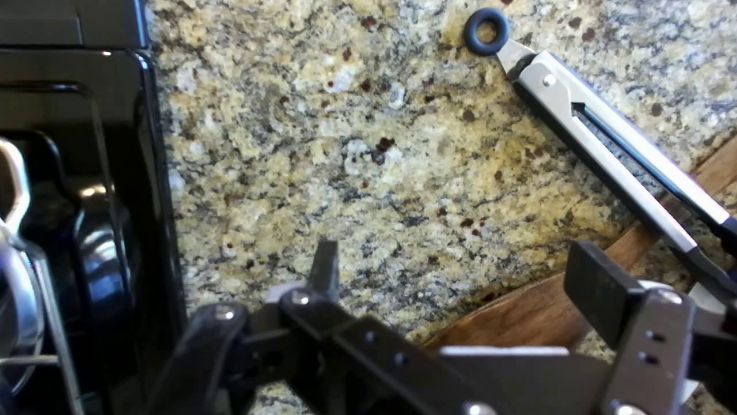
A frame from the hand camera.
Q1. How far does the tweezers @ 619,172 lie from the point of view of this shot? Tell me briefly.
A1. Depth: 23.1 cm.

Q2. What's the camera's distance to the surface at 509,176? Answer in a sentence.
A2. It's about 25.1 cm away.

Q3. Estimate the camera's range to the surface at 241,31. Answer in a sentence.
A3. It's about 23.2 cm away.

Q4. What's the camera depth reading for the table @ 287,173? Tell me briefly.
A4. About 25.2 cm from the camera.

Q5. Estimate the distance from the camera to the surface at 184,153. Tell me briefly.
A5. Close to 25.0 cm.

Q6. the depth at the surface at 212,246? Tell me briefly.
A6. Looks like 26.5 cm.

